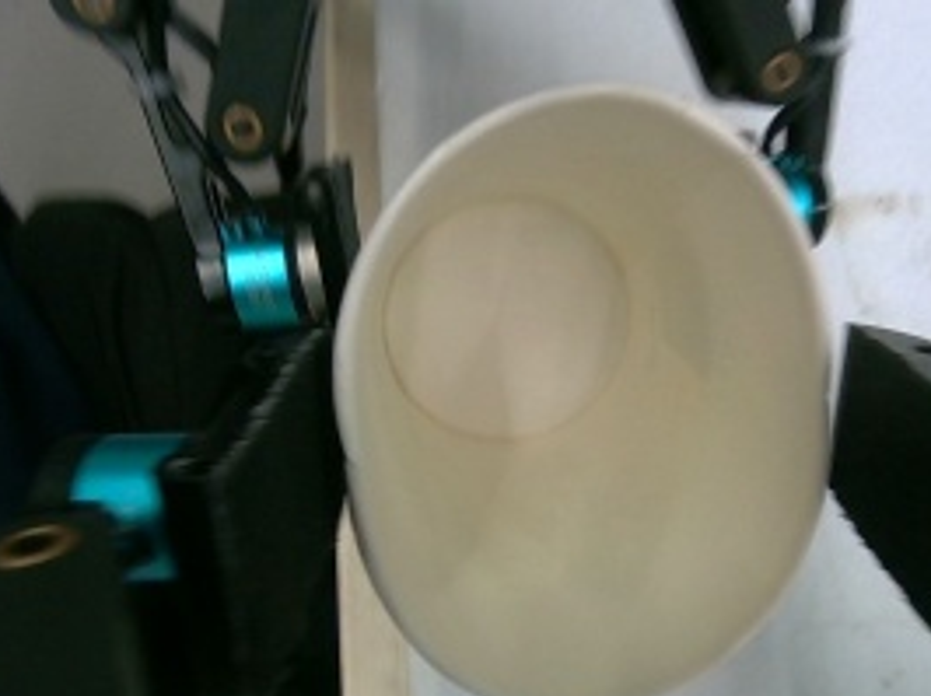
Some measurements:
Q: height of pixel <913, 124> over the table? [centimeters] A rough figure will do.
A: Its height is 0 cm.
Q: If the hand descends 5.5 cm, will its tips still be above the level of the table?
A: yes
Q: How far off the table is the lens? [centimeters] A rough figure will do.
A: The camera is at 20 cm.
